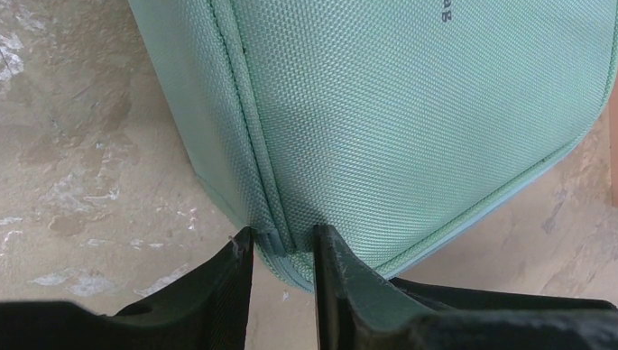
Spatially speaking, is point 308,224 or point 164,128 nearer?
point 308,224

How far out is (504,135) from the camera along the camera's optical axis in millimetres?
188

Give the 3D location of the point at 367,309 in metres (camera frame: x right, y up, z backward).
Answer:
(0.011, -0.026, -0.076)

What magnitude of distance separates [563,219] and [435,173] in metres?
0.39

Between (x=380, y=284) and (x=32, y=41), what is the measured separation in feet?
0.55

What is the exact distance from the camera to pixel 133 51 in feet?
0.59

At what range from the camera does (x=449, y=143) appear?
0.17 metres

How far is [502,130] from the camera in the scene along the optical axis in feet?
0.61

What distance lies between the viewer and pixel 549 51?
0.18 metres

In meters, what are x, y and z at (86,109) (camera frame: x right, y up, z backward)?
(-0.102, 0.030, -0.176)

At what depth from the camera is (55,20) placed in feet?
0.53

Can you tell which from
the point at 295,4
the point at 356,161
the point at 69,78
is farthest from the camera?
the point at 69,78

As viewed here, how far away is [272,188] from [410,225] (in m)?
0.07

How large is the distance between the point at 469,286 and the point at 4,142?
398 mm

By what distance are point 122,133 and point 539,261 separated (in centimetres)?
47.4

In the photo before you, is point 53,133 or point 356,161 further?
point 53,133

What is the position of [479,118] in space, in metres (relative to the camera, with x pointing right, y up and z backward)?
(0.077, 0.025, -0.174)

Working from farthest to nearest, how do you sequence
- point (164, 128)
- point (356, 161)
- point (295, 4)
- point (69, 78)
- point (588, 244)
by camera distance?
point (588, 244) → point (164, 128) → point (69, 78) → point (356, 161) → point (295, 4)

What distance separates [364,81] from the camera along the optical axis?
0.433 ft

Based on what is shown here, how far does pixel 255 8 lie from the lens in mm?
107

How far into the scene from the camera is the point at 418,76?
14.5 cm

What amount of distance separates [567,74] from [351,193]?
142mm

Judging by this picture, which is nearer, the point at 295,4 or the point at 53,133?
the point at 295,4
